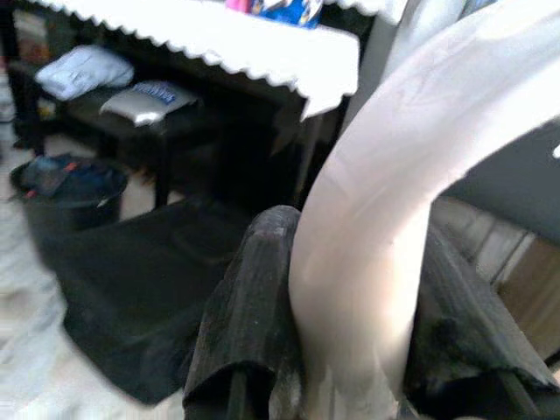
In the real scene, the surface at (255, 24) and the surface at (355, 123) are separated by 76.8 centimetres, point to point.
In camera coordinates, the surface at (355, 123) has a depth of 7.6 centimetres.
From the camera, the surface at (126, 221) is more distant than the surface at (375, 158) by 79.4 centimetres.
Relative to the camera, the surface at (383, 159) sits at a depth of 6.9 centimetres.
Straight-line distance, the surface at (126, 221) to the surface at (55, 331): 29.7 centimetres.
